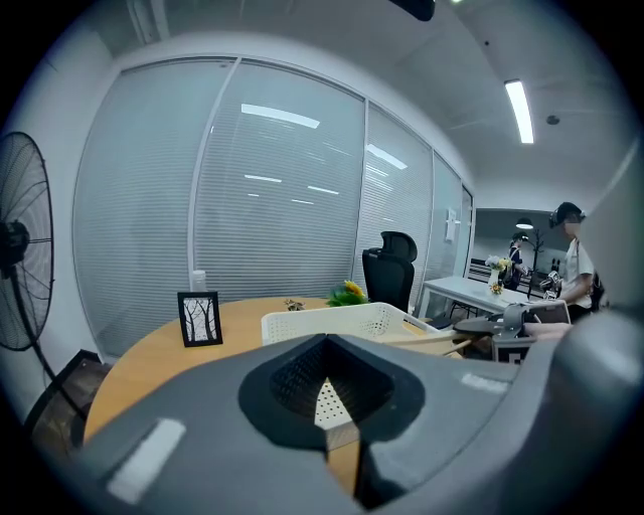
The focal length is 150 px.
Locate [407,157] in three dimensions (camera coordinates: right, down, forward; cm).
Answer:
(81.4, -98.8, 119.8)

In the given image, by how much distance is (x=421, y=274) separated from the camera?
154.0cm

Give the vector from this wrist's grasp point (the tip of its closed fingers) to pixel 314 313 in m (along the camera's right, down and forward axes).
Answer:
(-0.028, 0.072, 0.227)

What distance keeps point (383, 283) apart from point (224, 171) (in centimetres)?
110.7

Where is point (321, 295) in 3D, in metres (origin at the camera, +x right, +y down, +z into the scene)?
(-0.012, 0.256, 1.048)

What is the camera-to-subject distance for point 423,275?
1563 mm

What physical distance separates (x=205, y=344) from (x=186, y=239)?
62.5 cm

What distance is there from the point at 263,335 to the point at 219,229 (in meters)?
0.731

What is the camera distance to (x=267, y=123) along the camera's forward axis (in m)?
0.699

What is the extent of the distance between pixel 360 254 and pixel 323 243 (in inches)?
12.59

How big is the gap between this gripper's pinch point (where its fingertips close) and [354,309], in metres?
0.291

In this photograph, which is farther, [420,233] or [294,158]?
[420,233]

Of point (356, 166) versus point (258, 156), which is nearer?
point (258, 156)

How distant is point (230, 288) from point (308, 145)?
99.7 cm

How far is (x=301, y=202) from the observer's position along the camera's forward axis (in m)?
0.881

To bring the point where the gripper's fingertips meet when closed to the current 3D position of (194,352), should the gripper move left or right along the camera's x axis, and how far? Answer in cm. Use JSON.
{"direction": "left", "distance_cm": 33.7}

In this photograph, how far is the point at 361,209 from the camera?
1063 mm

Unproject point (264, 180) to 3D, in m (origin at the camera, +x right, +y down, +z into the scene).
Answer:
(-0.334, -0.446, 0.772)

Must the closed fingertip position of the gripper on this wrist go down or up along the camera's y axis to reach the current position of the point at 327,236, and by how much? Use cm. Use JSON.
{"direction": "up", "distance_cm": 19.9}

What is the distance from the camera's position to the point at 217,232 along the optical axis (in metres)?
0.720

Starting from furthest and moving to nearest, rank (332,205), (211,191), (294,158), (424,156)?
1. (424,156)
2. (332,205)
3. (294,158)
4. (211,191)

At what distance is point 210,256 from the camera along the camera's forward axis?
0.723 metres

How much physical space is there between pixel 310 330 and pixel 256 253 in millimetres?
634

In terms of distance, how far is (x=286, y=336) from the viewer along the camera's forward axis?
31.6 centimetres

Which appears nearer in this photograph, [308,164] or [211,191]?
[211,191]

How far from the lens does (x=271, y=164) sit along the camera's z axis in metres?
0.768

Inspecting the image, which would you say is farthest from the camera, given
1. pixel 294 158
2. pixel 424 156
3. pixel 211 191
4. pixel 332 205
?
pixel 424 156
